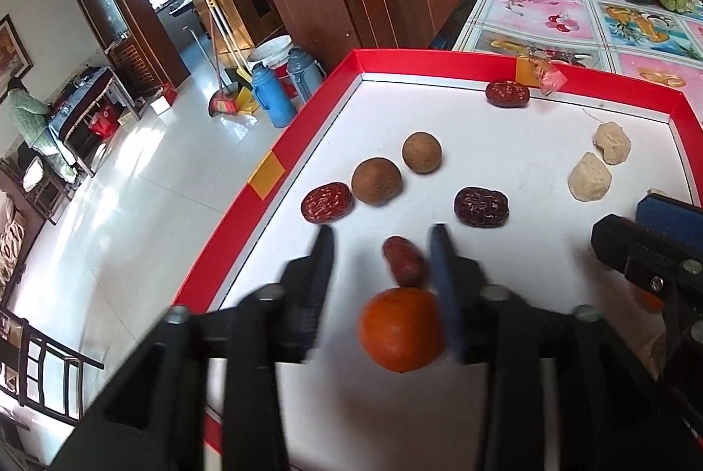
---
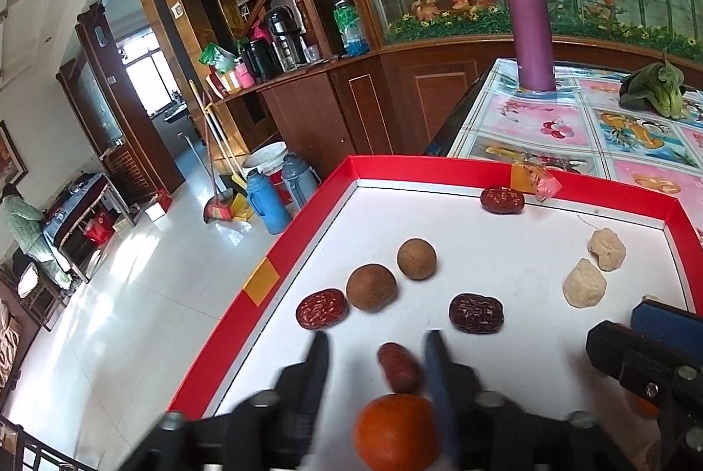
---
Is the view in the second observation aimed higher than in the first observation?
yes

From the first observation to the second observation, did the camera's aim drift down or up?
up

